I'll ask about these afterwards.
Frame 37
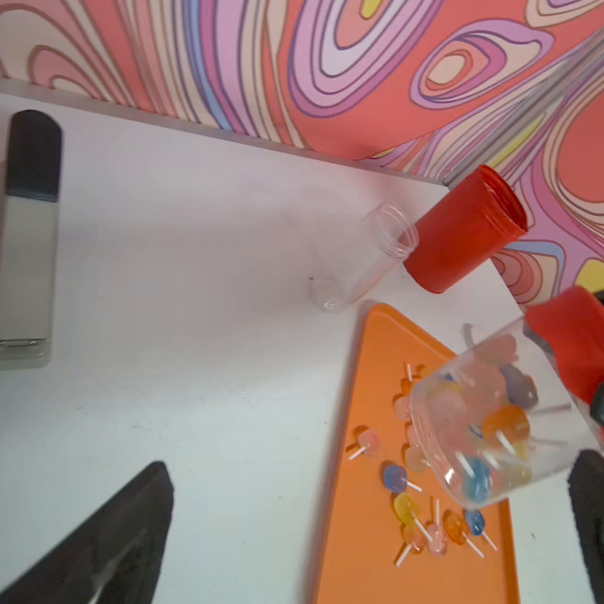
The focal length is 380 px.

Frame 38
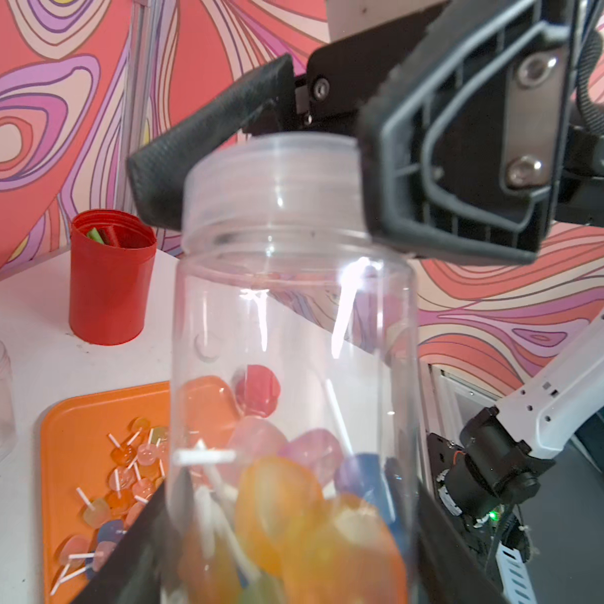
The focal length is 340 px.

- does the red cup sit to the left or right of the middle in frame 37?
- right
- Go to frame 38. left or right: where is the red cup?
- left
